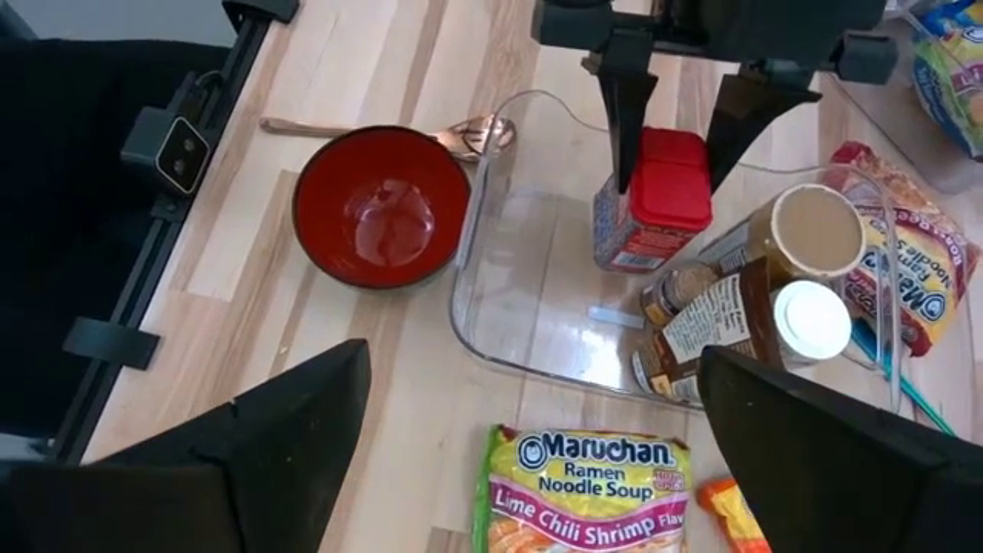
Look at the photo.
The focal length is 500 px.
| the ramen packet near (584, 492) forward separation from the fingertips along the tool axis | 0.145 m |
| finger alignment to the ramen packet near (584, 492) | 0.046 m right / 0.176 m down |
| the red-lidded seasoning shaker near (653, 201) lateral offset from jaws | 0.080 m right |
